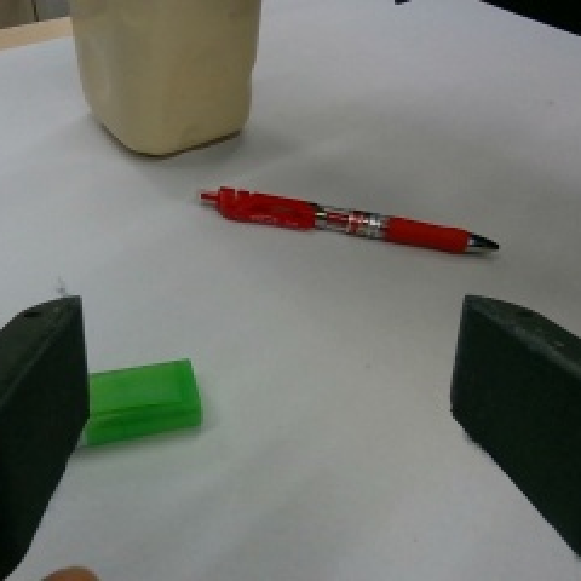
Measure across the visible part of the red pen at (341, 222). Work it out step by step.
True span ~ 14.5 cm
Endpoints: (203, 198), (494, 249)
Span in pixels = sqrt((494 - 203)**2 + (249 - 198)**2) = 295 px
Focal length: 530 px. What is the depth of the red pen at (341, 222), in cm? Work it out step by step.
Distance from the camera = focal length * true span / span in pixels = 530 * 14.5 / 295 = 26.1 cm
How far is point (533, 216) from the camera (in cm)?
28.7
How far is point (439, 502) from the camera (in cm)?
17.2
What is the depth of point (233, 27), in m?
0.262
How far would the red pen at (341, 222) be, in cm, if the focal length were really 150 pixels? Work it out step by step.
Distance from the camera = focal length * true span / span in pixels = 150 * 14.5 / 295 = 7.4 cm
